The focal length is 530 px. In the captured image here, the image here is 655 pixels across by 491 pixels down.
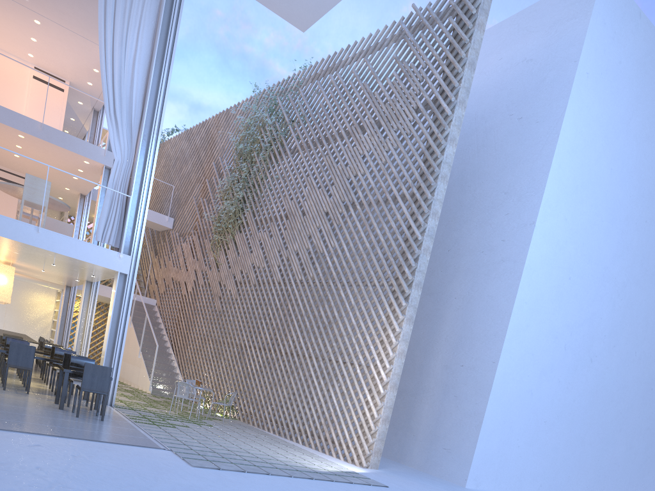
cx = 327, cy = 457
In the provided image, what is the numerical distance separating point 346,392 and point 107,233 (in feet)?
8.55

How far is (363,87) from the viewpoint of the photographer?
519 centimetres

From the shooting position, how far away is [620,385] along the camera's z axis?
6.10 meters

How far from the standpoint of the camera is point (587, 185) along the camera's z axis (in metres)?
4.98

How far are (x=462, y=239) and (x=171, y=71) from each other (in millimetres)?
3113

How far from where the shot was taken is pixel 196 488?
8.73 ft

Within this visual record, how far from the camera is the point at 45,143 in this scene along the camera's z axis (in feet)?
19.2

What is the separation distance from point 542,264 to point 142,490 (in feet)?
13.9

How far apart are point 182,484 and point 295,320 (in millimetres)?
3484

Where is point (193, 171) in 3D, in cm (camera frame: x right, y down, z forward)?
(-209, -447, 823)

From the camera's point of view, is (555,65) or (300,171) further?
(300,171)

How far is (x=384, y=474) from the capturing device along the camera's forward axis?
15.5ft

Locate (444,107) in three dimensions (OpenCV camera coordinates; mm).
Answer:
(976, -2912, 4378)

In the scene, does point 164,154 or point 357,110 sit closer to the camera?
point 357,110

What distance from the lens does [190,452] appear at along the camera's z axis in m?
3.56

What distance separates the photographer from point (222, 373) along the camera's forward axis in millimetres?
6843

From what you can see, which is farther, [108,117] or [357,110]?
[357,110]

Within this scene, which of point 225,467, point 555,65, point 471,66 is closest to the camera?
point 225,467

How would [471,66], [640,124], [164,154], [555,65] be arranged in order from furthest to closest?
[164,154], [640,124], [555,65], [471,66]

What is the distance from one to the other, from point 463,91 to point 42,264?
14.8 ft

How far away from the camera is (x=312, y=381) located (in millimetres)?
5501

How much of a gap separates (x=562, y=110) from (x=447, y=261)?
1.58 m

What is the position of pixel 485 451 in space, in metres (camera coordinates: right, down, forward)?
(1.52, -0.06, 5.08)
